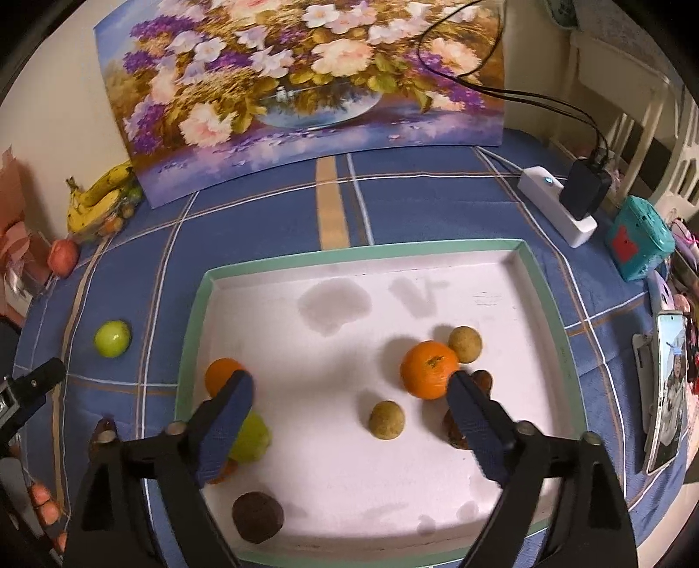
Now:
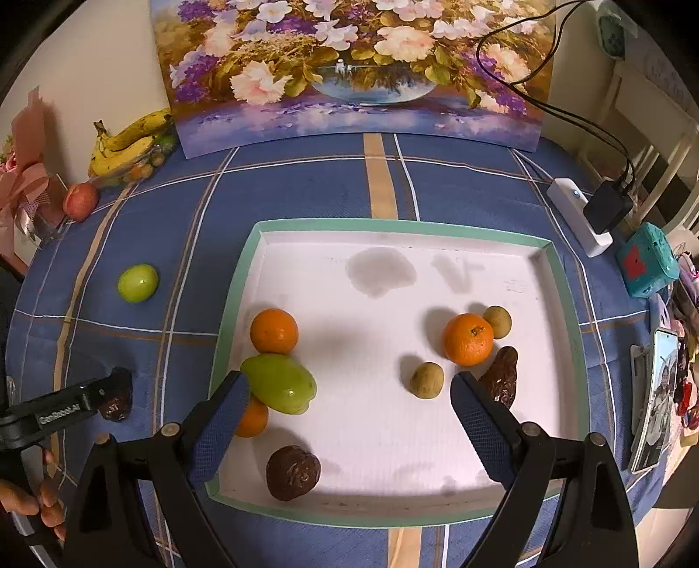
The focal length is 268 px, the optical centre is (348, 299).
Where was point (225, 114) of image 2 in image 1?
[181, 160]
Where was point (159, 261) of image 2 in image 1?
[130, 315]
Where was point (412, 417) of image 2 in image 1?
[376, 458]
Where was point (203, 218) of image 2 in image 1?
[166, 269]
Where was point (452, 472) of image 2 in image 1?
[429, 511]
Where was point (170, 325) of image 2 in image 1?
[143, 377]
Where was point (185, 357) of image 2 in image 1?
[158, 407]
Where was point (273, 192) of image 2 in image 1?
[227, 235]
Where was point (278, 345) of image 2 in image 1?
hidden
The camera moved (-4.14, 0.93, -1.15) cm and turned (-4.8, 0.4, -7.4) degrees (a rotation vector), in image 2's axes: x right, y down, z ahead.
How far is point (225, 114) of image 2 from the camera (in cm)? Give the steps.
Same point in image 1: (181, 160)
Lens distortion: too large to triangulate
Depth by eye ≈ 29.2 cm
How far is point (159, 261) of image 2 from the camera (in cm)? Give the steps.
Same point in image 1: (130, 315)
Lens distortion: too large to triangulate
Depth by eye ≈ 24.7 cm
